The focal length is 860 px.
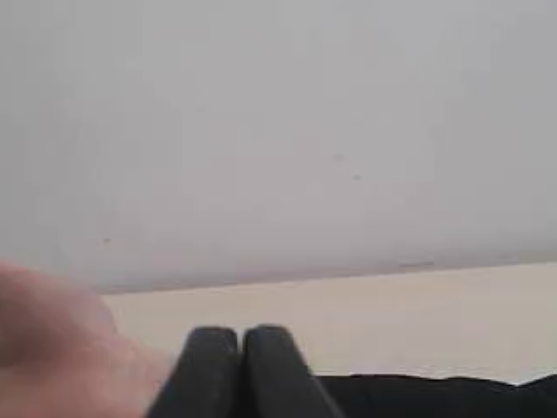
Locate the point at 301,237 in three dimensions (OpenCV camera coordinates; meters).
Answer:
(0.018, 0.023, 0.681)

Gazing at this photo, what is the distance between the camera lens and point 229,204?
0.664 metres

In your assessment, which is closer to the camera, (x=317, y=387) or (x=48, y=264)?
(x=317, y=387)

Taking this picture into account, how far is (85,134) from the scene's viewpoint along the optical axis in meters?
0.629

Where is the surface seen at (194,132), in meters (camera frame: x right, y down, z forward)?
(-0.062, -0.057, 0.636)

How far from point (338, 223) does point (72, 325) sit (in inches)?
16.23

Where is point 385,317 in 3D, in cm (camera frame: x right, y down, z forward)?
(7.6, 7.7, 62.9)

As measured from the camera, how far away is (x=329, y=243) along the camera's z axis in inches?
26.93

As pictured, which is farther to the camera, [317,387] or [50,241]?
[50,241]

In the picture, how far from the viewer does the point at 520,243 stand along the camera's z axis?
699mm

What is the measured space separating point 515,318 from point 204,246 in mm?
234

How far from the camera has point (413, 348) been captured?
23.10 inches

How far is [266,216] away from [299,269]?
5.4 centimetres

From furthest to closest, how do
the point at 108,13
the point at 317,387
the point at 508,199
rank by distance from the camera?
the point at 508,199 → the point at 108,13 → the point at 317,387

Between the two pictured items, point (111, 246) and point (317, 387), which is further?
point (111, 246)

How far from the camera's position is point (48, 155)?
63.5 cm

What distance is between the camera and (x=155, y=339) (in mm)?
624

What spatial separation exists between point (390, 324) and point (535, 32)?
23.2cm

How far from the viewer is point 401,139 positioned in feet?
2.139

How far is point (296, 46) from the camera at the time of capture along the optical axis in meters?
0.613

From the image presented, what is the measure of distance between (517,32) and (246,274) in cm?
27.4

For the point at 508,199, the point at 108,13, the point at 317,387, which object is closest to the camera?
the point at 317,387

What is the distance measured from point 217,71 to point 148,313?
0.193 meters
